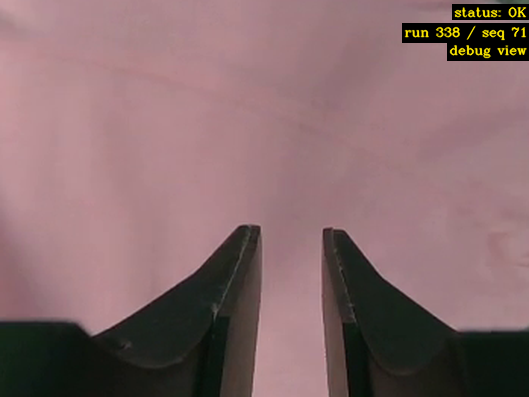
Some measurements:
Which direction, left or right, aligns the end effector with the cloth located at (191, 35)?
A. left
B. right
A.
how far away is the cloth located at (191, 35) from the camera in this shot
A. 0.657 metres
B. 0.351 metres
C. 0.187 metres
C.
